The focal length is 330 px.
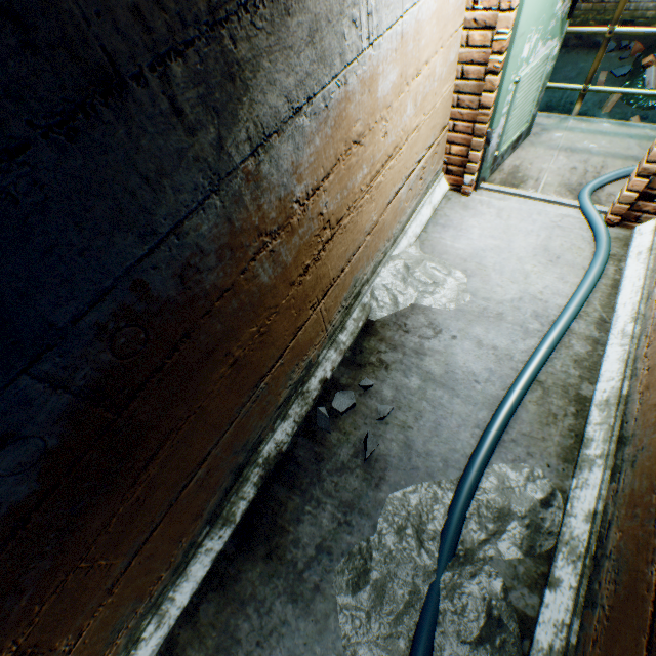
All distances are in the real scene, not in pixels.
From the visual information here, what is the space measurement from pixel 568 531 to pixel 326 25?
2.49 m

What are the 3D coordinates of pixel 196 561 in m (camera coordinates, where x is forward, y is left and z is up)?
(1.80, 0.72, -1.28)

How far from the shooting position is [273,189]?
1.26 meters

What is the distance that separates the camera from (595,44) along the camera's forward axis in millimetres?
5184

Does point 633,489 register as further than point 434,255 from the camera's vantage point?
No

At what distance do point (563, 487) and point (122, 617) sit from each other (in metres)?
2.30

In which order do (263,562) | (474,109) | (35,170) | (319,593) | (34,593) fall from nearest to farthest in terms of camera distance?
(35,170) < (34,593) < (319,593) < (263,562) < (474,109)

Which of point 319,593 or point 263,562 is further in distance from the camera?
point 263,562

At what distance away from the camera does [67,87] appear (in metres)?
0.65

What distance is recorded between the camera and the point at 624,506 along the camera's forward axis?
1448 mm

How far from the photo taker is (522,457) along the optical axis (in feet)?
6.31

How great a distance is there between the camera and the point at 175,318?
1.10 m

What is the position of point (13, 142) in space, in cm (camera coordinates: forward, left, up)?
(62, 59, 35)

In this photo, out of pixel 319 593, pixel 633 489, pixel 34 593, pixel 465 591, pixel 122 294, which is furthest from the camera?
pixel 319 593

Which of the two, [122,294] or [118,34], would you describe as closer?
[118,34]

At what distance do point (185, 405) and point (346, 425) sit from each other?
117 centimetres

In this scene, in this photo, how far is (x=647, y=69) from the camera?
4766 mm

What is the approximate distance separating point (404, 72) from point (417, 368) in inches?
69.8

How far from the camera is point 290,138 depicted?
124 cm

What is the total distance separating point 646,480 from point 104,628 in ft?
7.85

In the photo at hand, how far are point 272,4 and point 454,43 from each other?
1.89 m

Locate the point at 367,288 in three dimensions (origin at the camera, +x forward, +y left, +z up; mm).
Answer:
(2541, -306, 306)

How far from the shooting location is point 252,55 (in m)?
0.97
